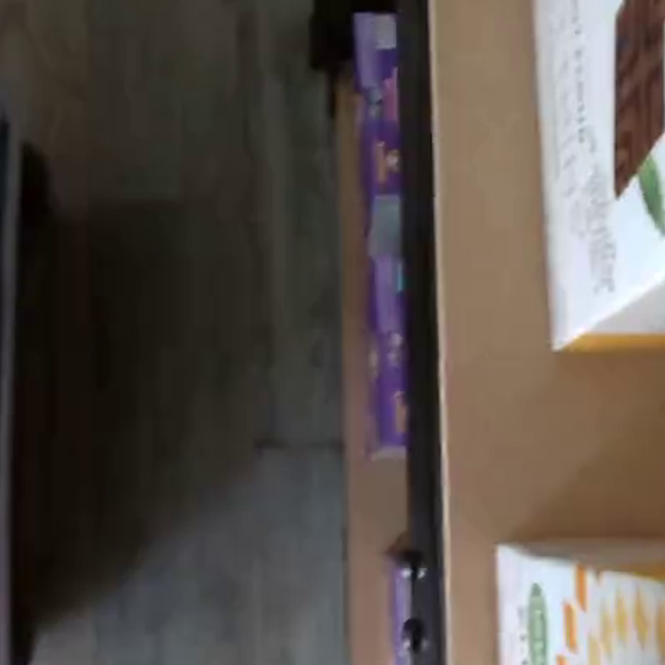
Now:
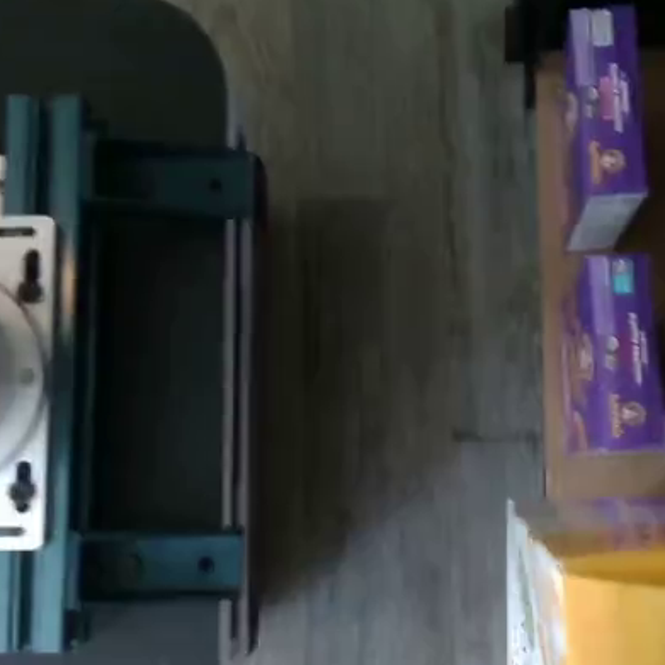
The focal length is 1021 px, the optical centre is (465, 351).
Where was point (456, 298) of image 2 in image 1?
[258, 303]
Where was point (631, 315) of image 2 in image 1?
hidden
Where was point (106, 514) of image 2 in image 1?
out of view
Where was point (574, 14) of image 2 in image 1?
[358, 17]
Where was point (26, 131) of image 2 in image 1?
out of view
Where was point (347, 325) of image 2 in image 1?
[142, 331]
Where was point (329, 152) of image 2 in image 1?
[124, 152]
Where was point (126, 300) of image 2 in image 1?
out of view
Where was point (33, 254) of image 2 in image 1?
out of view
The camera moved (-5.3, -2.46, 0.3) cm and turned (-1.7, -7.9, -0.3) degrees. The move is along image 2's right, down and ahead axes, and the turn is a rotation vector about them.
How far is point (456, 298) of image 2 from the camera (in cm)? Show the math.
Same point in image 1: (258, 303)
Lens distortion: small
Corrected for the turn = (258, 303) rotated by (1.7, 7.9, 0.3) degrees = (402, 273)
Shift in x = 402 − 456 = -54 px
Pixels from centre = 402 − 465 = -63 px
Depth = (focal length × move right − pixels from centre × move ahead) ÷ shift = (1021 × (-5.3) − (-63) × 0.3) ÷ (-54) = (-5411.3 − (-18.9)) ÷ (-54) = -5392.4 ÷ (-54) = 99.9 cm
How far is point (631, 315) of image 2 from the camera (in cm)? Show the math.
Same point in image 1: hidden, so can't triangulate
Depth ≈ 72.3 cm
